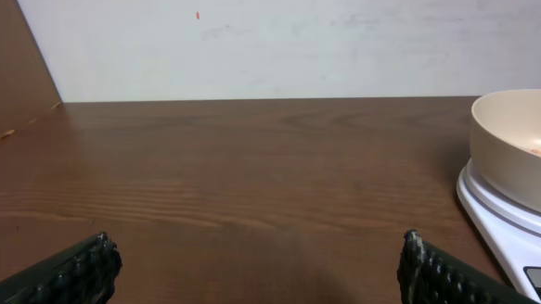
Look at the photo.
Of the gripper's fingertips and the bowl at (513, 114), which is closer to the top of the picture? The bowl at (513, 114)
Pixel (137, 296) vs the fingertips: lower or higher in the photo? Lower
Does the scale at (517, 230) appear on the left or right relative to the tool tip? Right
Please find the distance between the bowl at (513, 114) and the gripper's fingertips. 37.8 centimetres
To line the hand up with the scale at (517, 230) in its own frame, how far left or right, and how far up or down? 23.1 centimetres right / 11.1 centimetres down
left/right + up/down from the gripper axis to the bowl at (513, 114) 28.3 centimetres right / 4.0 centimetres down
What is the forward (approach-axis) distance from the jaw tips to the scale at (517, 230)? 13.8 centimetres
